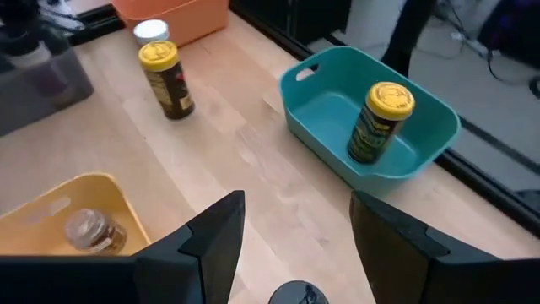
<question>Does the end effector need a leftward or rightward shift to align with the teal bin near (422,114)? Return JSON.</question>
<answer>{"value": "right"}</answer>
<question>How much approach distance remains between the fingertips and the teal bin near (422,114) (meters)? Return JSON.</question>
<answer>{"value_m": 0.261}</answer>
